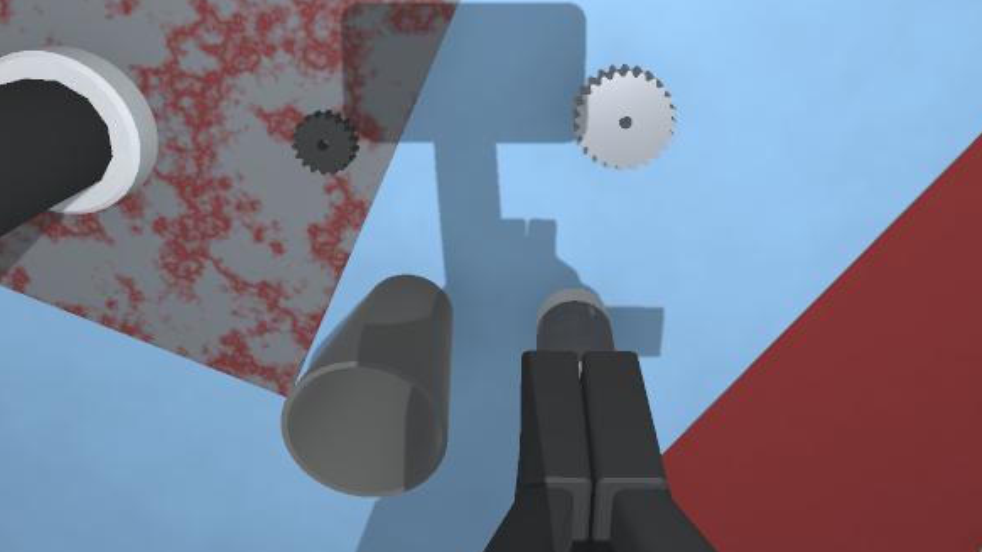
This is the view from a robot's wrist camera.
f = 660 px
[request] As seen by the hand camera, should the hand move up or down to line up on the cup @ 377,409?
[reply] down
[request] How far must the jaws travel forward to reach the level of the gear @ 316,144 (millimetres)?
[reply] 239
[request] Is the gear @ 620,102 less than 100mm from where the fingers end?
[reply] nope
